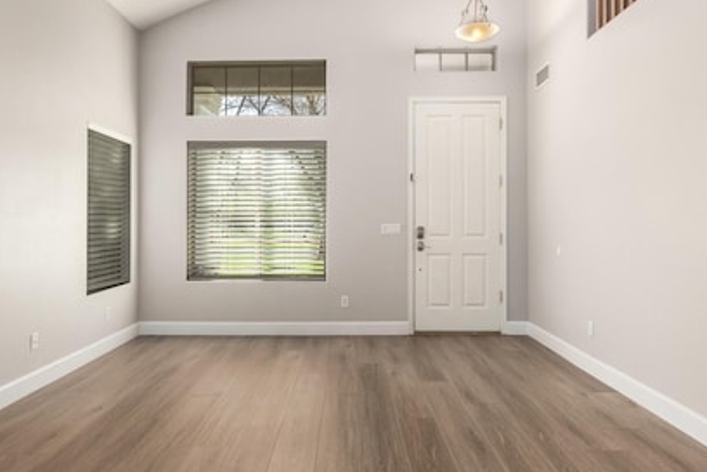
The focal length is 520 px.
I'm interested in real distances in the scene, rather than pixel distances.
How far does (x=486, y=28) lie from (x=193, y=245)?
12.1ft

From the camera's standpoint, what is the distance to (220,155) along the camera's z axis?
5.69 meters

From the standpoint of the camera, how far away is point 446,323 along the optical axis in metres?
5.72

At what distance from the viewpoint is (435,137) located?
5694mm

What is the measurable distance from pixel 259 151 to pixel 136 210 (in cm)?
146

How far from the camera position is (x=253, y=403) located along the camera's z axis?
347cm

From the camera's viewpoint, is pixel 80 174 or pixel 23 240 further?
pixel 80 174

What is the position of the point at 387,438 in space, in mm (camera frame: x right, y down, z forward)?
(181, 1103, 2911)

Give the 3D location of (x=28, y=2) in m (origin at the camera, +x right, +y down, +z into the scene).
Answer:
(-2.31, -1.66, 3.59)

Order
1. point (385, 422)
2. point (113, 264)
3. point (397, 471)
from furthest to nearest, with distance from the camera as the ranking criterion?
point (113, 264), point (385, 422), point (397, 471)

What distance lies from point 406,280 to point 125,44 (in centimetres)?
381

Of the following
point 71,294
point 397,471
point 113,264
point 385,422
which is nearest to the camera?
point 397,471

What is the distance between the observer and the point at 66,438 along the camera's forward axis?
2.88 meters

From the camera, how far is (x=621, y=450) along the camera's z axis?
9.14ft

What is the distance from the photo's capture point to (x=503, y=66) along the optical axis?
18.7 feet

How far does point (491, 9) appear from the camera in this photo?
568 centimetres

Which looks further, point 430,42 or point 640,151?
point 430,42

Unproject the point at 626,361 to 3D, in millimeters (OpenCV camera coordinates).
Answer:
(1877, 862, 3699)

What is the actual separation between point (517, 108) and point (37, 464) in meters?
5.22

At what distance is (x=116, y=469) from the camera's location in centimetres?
251

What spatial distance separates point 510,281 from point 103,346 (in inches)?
163

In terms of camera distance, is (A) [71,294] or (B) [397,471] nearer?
(B) [397,471]

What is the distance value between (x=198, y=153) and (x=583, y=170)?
12.7ft
